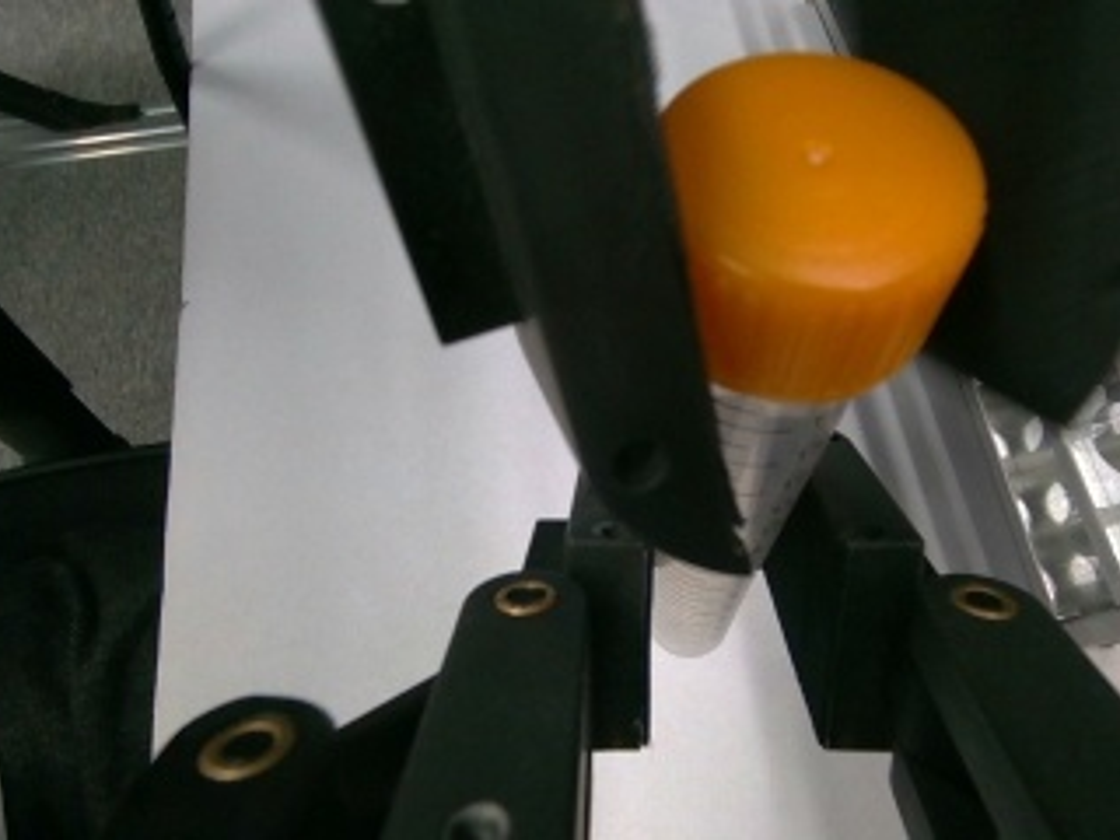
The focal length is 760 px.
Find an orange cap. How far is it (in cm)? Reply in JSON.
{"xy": [827, 166], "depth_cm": 3.8}
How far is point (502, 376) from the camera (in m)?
0.23
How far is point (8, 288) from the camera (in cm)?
105.7
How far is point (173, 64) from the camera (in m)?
0.26
